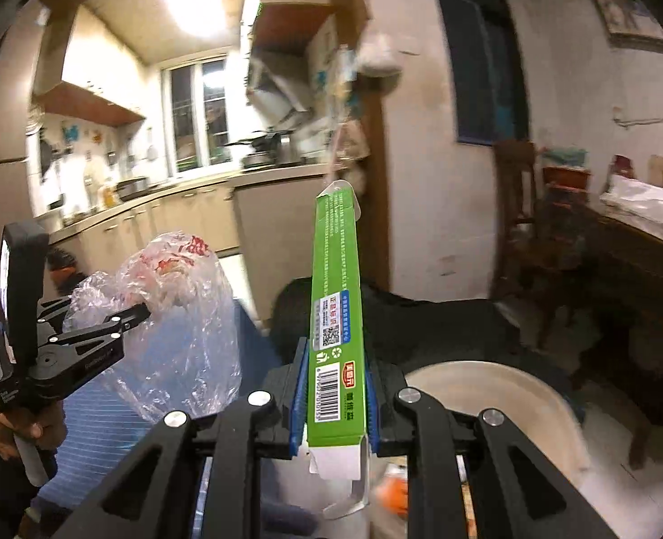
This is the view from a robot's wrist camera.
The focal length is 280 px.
Q: Which sits closer to the camera, the spot at 514,349 or the spot at 369,219, in this frame?
A: The spot at 514,349
Q: Which sits closer to the camera, the spot at 389,60 or the spot at 553,164, in this frame?
A: The spot at 389,60
Q: Which sits closer to the camera, the spot at 347,145 or the spot at 436,431, in this frame?
A: The spot at 436,431
Q: How far into the scene is the spot at 502,150, counting from the camera in cm?
A: ~103.3 centimetres
Q: Determine the distance from the spot at 514,349 to the spot at 347,145. Report lengths in cm.
A: ~97.8 centimetres
Q: If you stretched a string from the spot at 502,150 straight to the spot at 553,164, how long would it be in cm?
A: ~42.3 centimetres
Q: Based on this photo, what's the distance between the spot at 436,431 and the spot at 389,60 in cm?
A: ~102.7 centimetres
